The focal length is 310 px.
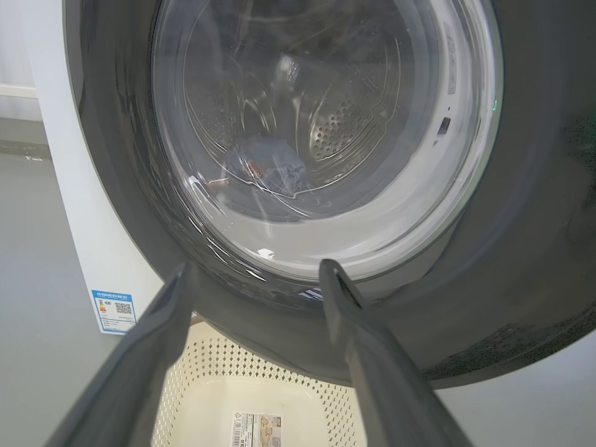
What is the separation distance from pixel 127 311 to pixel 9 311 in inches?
10.84

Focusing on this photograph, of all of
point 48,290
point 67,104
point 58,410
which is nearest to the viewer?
point 67,104

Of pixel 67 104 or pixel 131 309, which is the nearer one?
pixel 67 104

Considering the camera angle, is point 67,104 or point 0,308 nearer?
point 67,104

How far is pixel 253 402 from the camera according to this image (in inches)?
19.54

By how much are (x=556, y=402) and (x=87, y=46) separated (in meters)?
0.94

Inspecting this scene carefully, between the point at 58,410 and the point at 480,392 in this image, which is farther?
the point at 480,392

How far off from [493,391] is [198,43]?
0.77 meters

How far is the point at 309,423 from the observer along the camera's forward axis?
0.49 metres

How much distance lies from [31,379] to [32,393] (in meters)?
0.03

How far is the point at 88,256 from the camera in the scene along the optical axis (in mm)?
421

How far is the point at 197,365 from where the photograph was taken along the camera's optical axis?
0.49 meters

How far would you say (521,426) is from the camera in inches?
21.89

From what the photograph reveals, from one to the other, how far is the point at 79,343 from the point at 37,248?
32.3 centimetres

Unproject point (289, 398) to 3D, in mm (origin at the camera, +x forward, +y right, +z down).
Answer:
(514, -15, 299)

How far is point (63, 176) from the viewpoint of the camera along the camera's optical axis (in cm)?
34.7

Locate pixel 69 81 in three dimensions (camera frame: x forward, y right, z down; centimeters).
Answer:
(27.6, -23.4, -14.6)

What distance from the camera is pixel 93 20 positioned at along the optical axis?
9.75 inches

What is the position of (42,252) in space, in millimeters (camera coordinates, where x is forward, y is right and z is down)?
(654, -616, 73)

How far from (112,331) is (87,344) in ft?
0.17

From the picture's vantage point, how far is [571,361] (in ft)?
2.35

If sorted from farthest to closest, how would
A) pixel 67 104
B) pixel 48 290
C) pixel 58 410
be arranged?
pixel 48 290
pixel 58 410
pixel 67 104

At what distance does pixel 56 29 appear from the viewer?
26.2 centimetres
